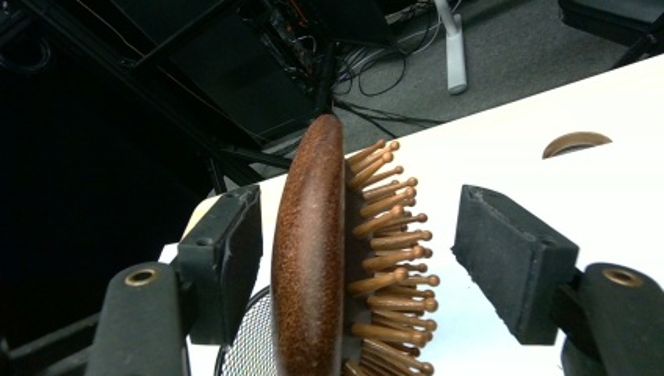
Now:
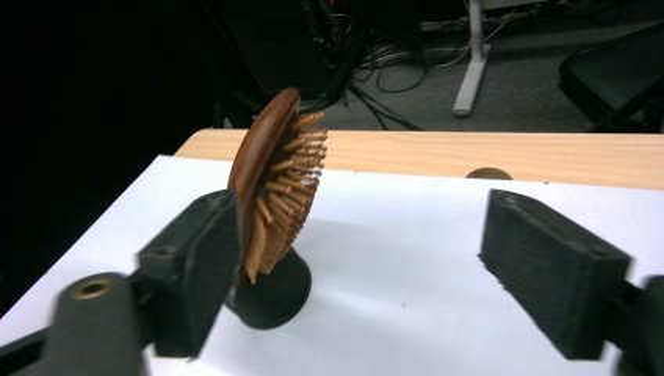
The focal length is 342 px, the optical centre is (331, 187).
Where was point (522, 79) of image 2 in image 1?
[506, 34]
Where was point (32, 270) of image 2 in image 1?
out of view
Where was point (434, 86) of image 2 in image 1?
[419, 73]
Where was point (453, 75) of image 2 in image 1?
[434, 56]
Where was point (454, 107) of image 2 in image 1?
[449, 86]
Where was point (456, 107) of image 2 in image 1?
[451, 85]
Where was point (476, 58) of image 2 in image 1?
[452, 31]
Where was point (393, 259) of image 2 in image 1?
hidden
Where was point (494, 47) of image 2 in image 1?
[464, 15]
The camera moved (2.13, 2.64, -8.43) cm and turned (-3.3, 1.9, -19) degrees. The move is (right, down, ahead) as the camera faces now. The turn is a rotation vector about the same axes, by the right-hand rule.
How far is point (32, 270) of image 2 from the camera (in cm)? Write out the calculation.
In image 1: out of view, so can't triangulate
Estimated depth ≈ 112.3 cm
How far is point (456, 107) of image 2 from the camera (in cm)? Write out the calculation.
In image 1: (451, 85)
Lens distortion: small
Corrected for the turn = (451, 85) rotated by (3.3, -1.9, 19) degrees = (470, 108)
Disparity in x = 470 − 456 = 14 px
Pixels from centre = 470 − 331 = 139 px
Depth = (focal length × move right − pixels from centre × move ahead) / disparity = (342 × 2.13 − 139 × (-8.43)) / 14 = (728.46 − (-1171.77)) / 14 = 1900.23 / 14 = 135.7 cm
